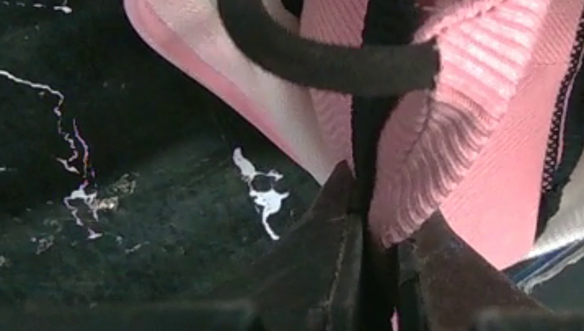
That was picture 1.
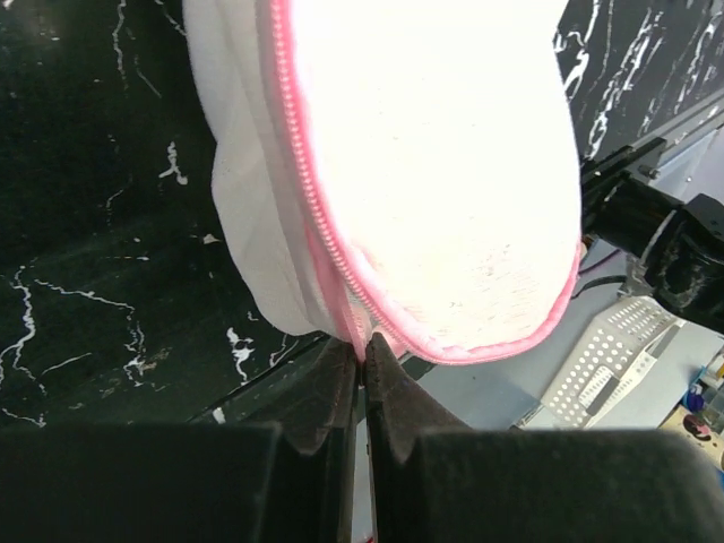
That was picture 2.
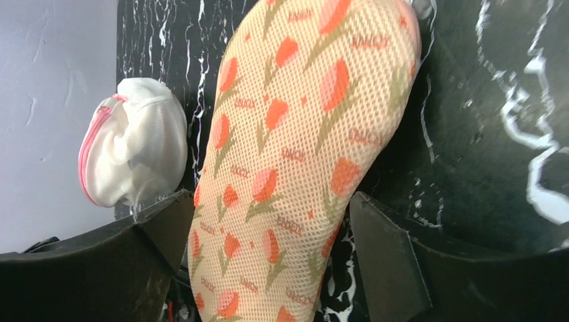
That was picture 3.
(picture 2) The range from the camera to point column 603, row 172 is 434 mm.
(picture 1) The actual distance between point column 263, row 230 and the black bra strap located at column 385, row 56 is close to 150 mm.
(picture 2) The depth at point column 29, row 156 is 136 mm.
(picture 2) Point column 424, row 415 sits 82 mm from the camera.
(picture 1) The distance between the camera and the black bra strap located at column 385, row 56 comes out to 80 mm.
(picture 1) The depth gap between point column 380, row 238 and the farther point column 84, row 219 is 98 mm.
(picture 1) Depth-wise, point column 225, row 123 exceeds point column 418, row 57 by 125 mm.
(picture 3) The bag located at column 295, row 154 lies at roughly 194 mm from the camera.
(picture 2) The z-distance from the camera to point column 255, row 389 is 269 mm.
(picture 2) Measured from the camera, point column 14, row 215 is 141 mm away.
